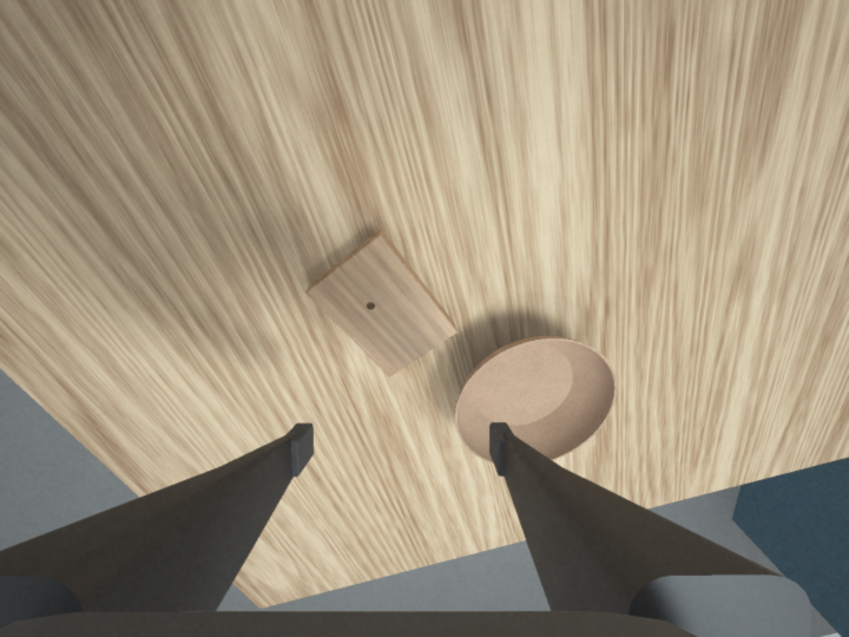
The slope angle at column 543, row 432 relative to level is 46 deg.
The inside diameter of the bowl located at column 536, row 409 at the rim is 3.4 inches.
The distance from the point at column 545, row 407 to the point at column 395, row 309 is 4.5 inches.
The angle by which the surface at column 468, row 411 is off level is 47 deg.
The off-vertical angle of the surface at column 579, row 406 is 42 deg.
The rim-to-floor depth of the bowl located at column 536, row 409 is 0.7 inches.
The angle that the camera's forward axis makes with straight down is 27 deg.
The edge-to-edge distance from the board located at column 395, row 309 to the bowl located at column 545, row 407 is 0.7 inches.
